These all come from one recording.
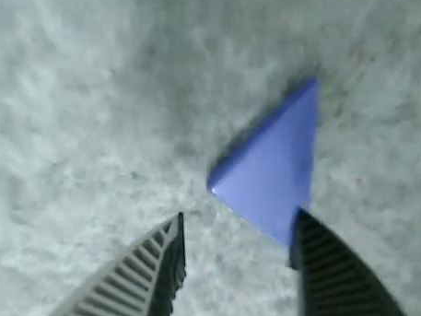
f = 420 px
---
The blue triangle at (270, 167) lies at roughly 137mm from the camera.
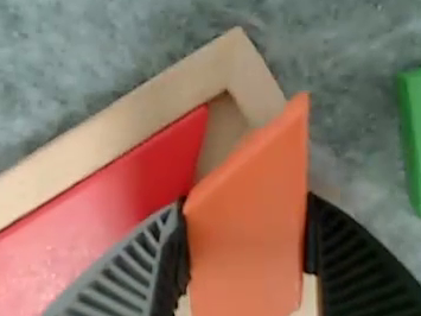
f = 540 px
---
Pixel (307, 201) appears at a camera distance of 119mm.
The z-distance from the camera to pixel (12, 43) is 125mm.
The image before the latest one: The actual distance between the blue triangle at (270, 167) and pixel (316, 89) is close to 29mm.
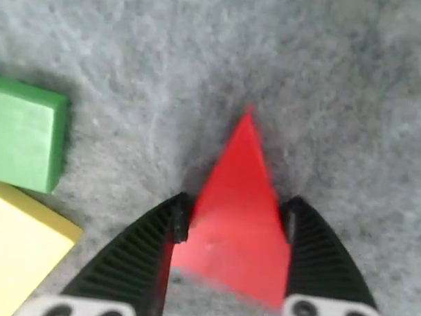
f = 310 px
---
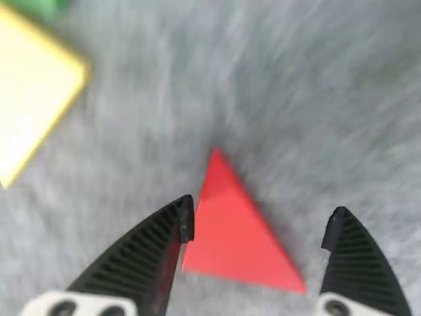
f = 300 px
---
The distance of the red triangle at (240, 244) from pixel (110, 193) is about 70mm.
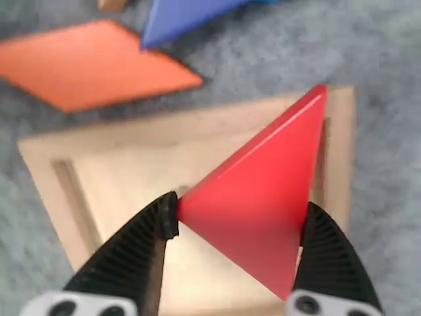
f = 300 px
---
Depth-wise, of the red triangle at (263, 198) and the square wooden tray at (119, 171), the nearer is the red triangle.
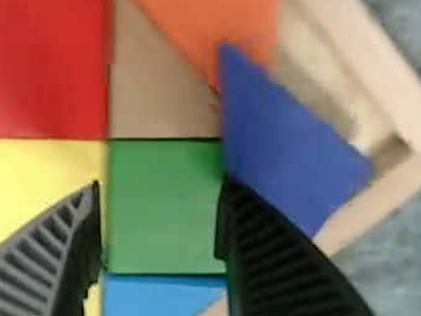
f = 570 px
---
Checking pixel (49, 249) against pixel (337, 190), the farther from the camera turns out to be pixel (337, 190).
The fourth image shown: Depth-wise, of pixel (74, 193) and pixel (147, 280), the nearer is pixel (147, 280).
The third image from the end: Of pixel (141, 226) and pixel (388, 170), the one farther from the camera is pixel (388, 170).
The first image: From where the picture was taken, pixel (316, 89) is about 128mm away.
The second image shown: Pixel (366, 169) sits 136mm from the camera.
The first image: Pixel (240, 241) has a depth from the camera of 153mm.
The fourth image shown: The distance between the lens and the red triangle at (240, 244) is 153mm.
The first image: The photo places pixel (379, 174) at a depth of 145mm.
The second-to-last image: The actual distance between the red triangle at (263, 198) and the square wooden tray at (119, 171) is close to 71mm.
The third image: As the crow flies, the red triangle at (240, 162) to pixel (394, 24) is 58mm.
